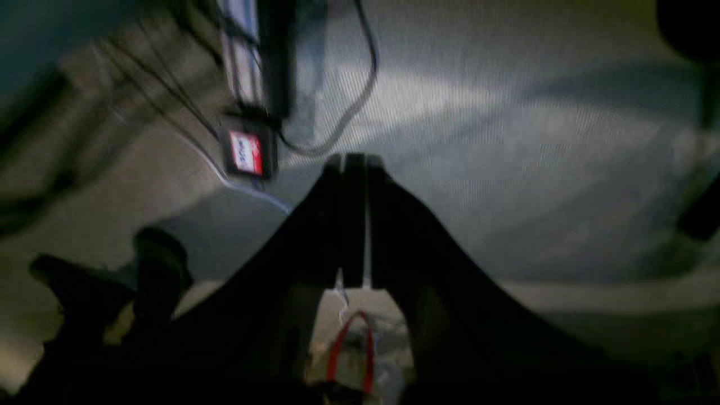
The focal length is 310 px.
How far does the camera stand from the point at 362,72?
0.244m
